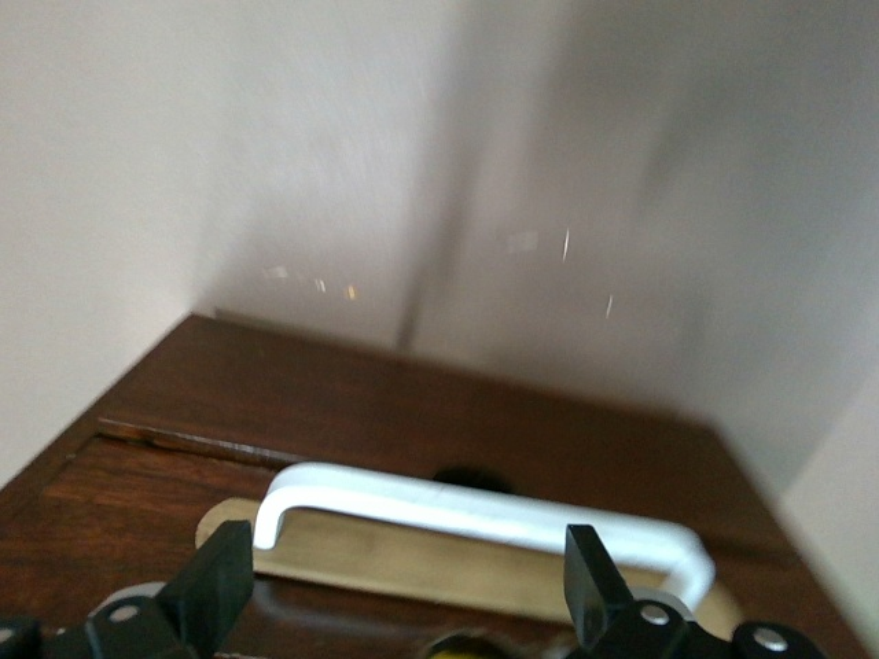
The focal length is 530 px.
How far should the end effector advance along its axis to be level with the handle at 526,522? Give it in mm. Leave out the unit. 15
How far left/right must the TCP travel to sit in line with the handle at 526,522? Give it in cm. right 3.8
